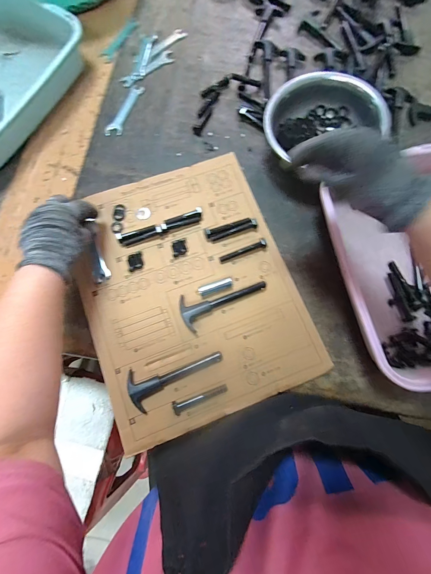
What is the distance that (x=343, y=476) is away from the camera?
19.3cm

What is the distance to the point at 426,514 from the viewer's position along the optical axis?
156 mm

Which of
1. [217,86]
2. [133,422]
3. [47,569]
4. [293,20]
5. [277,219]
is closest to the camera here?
[47,569]

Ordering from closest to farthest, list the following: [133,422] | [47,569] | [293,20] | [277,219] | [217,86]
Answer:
[47,569] < [133,422] < [277,219] < [217,86] < [293,20]

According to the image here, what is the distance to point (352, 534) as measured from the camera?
0.16 metres

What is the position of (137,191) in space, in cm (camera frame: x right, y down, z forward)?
(-12.7, -15.4, 42.6)

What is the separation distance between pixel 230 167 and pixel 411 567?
467mm

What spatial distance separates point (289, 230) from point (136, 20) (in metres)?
0.53

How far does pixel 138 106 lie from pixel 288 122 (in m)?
0.27

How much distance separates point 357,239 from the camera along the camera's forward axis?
41.5 cm

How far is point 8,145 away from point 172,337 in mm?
418

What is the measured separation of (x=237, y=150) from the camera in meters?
0.46

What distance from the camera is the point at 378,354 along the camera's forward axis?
12.65 inches

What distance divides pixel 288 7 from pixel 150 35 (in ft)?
0.95

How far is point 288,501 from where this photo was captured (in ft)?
0.60

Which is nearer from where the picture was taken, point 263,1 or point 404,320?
point 404,320

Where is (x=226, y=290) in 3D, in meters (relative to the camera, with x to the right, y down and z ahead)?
(0.016, 0.005, 0.393)

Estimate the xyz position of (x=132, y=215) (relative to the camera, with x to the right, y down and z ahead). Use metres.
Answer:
(-0.132, -0.114, 0.418)

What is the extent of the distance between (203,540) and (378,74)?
0.72m

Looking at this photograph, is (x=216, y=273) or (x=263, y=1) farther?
(x=263, y=1)

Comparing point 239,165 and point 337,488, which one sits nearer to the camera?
point 337,488

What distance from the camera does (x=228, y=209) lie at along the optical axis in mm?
427

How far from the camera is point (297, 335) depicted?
0.38 m
